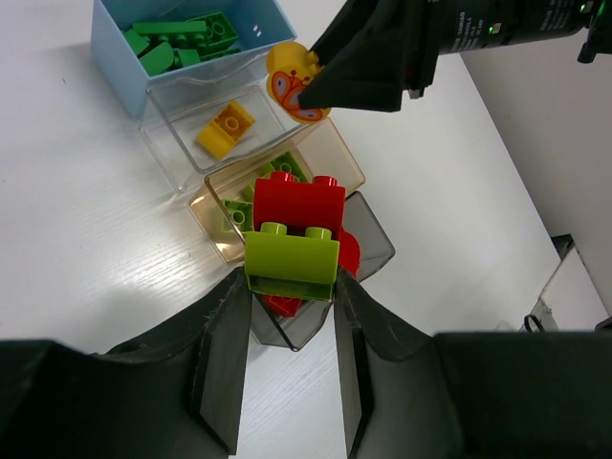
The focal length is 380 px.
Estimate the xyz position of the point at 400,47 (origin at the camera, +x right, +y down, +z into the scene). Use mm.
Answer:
(61, -123, 251)

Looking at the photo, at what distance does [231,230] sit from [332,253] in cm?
19.9

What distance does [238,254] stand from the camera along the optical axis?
14.35 inches

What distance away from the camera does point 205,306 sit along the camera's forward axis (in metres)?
0.102

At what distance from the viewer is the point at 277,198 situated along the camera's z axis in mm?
132

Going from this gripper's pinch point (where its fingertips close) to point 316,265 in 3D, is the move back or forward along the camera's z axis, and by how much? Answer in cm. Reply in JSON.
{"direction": "back", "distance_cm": 2.3}

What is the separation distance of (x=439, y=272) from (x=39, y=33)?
0.517 metres

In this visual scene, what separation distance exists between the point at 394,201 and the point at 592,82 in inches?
17.39

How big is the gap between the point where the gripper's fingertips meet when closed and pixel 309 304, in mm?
242

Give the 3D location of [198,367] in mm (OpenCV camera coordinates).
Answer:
(-22, 27, 74)

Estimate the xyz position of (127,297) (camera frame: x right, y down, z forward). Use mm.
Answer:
(-150, 56, 307)

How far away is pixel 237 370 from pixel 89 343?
230 millimetres

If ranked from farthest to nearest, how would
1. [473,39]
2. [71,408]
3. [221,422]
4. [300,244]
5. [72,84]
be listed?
[72,84] > [473,39] > [300,244] > [221,422] > [71,408]

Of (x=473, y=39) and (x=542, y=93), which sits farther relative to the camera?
(x=542, y=93)

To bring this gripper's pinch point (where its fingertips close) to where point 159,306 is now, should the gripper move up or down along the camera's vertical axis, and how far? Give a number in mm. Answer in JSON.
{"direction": "down", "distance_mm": 47}

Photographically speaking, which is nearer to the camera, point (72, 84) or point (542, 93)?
point (72, 84)

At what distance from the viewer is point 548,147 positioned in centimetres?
71.9

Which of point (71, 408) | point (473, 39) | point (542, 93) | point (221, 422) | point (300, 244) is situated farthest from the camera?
point (542, 93)

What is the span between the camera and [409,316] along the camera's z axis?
0.477 meters

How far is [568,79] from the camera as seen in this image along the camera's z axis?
65.4 centimetres

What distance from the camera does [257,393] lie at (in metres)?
0.348

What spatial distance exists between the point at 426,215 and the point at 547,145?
37.0 centimetres

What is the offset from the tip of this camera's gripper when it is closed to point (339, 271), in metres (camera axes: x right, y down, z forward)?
(0.018, -0.003, -0.010)

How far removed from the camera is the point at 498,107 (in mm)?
749

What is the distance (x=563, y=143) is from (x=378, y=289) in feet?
1.703

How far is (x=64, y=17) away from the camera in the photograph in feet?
1.086

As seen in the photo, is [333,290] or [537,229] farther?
[537,229]
